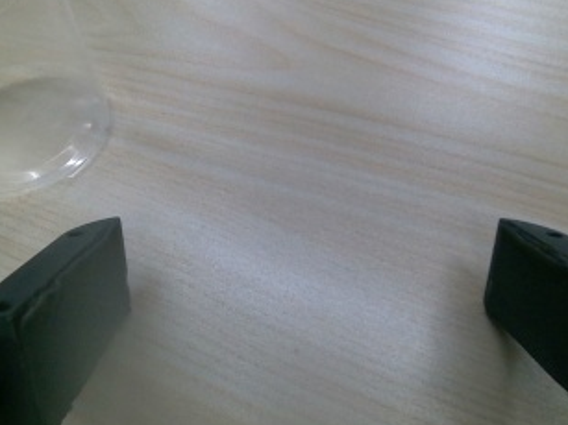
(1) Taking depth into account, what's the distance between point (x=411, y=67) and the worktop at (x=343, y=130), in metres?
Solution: 0.04 m
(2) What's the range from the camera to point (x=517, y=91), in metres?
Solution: 0.13 m
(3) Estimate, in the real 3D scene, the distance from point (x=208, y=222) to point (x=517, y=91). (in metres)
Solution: 0.11 m
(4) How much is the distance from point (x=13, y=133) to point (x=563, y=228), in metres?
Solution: 0.16 m
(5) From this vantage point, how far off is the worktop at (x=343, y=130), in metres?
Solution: 0.13 m
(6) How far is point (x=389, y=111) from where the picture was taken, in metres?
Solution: 0.13 m
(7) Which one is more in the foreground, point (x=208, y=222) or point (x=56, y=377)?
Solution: point (x=56, y=377)
